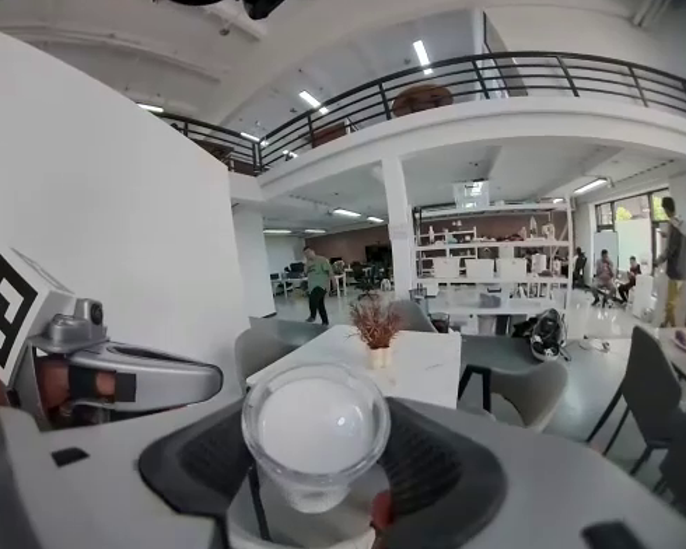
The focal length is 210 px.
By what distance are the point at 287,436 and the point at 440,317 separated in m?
2.697

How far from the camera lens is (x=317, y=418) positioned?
76 millimetres

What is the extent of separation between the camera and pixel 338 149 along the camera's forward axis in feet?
8.936

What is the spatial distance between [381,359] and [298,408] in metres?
0.686

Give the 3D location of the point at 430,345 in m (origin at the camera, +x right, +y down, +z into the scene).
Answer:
(0.389, 0.301, 0.874)

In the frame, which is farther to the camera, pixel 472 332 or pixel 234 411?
pixel 472 332

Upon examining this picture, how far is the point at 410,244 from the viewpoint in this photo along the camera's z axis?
2.594m

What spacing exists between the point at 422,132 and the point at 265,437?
295.8 centimetres

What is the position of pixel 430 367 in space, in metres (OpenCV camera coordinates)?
(0.320, 0.324, 0.696)

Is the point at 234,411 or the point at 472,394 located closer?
the point at 234,411

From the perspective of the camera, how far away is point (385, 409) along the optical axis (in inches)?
3.13

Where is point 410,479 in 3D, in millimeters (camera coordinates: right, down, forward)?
(31, 82, 63)

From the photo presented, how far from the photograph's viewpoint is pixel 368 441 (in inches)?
2.80

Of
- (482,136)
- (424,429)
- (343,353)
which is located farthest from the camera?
(482,136)

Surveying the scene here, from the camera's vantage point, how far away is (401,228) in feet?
8.477

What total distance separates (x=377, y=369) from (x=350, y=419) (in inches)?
27.49

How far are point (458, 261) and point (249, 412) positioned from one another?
9.308 feet

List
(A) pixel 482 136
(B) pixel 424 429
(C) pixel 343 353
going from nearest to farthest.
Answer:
1. (B) pixel 424 429
2. (C) pixel 343 353
3. (A) pixel 482 136

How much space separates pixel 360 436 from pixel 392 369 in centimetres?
70.9

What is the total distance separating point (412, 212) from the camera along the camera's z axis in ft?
8.608

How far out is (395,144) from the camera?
7.970 feet

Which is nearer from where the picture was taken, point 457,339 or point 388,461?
point 388,461

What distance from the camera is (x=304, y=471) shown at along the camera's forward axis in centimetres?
6.0
